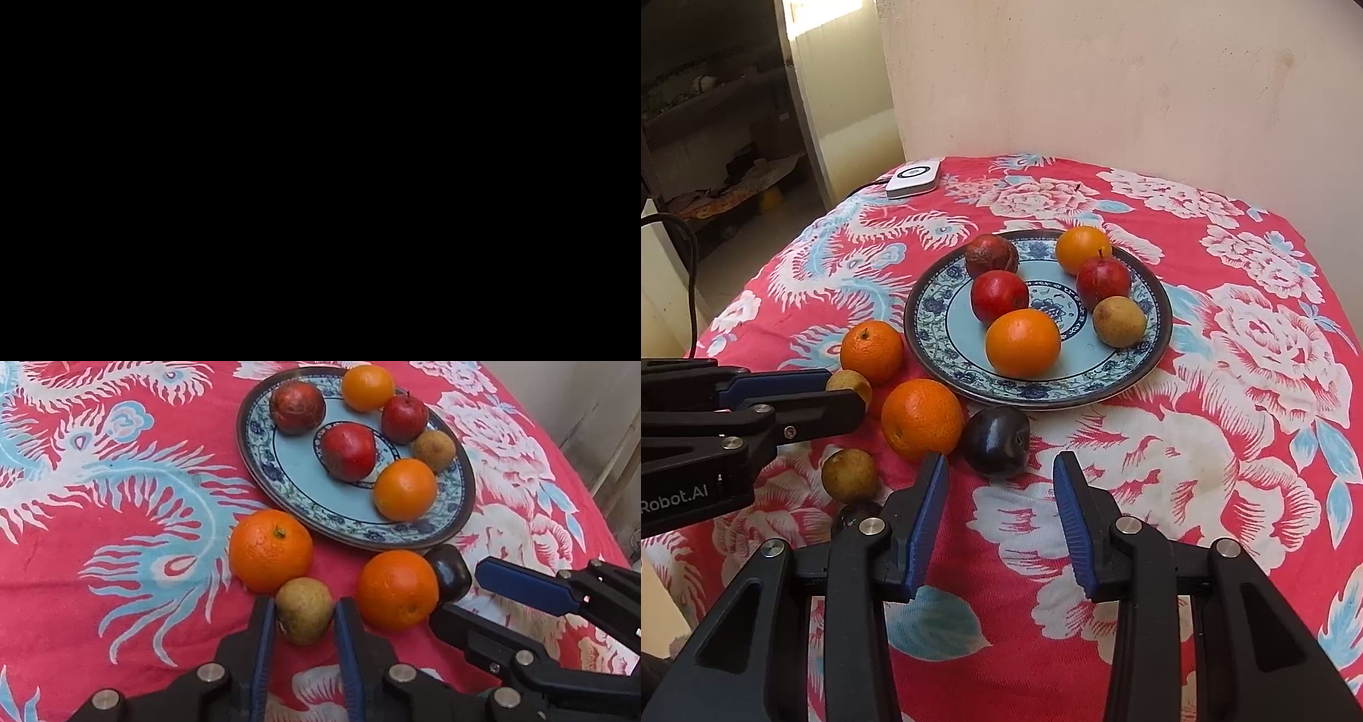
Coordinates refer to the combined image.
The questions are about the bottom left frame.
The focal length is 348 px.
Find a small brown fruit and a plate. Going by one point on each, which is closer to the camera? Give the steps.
Small brown fruit: pixel (304, 611), depth ≈ 11.8 cm
Plate: pixel (259, 448), depth ≈ 18.4 cm
Depths: 11.8 < 18.4
Answer: small brown fruit
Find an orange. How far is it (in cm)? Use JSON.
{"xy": [397, 588], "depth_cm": 13.0}
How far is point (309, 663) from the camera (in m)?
0.13
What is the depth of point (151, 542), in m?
0.15
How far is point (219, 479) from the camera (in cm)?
17.5
